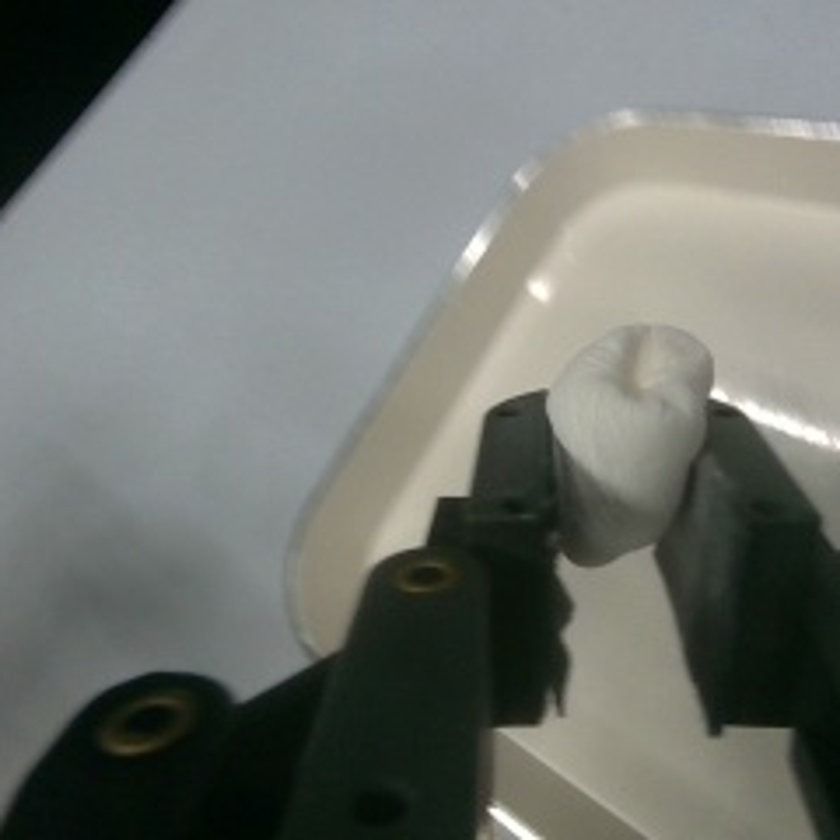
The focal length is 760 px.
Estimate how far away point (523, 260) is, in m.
0.200
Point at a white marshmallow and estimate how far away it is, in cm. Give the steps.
Pixel: (624, 400)
Endpoints: (630, 327), (630, 551)
Apparent span = 551 - 327 = 224 px
True span ≈ 2.8 cm
Distance = focal length · true span / apparent span = 760 · 2.8 / 224 = 9.5 cm
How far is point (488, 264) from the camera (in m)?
0.195
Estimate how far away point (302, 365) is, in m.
0.232
